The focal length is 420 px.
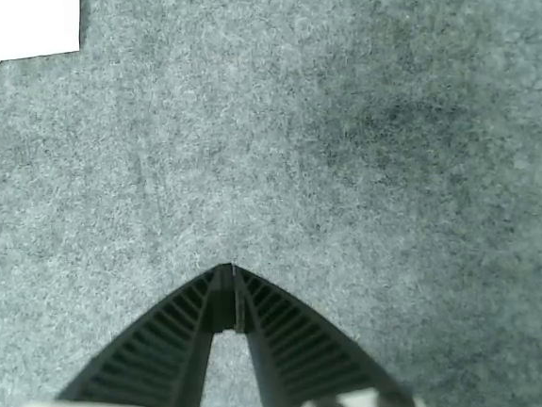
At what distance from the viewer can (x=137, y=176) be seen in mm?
226

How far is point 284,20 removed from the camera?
0.701 ft

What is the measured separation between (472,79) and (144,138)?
16.6 centimetres

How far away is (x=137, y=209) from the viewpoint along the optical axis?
0.227 metres

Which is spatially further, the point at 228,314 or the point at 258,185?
the point at 258,185

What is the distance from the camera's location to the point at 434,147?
212mm

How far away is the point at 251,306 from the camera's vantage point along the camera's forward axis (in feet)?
0.358

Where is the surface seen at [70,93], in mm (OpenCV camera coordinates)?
(-108, -59, 226)

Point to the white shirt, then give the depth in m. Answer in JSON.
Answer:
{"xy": [15, 15], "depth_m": 0.213}

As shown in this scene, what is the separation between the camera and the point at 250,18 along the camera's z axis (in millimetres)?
215

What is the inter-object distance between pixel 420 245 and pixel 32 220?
0.684 feet

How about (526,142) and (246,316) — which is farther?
(526,142)

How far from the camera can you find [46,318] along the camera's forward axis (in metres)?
0.237

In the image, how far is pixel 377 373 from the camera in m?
0.086

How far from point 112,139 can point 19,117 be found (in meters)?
0.055

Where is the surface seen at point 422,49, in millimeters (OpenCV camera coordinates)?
(73, -75, 209)

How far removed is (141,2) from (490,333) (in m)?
0.243
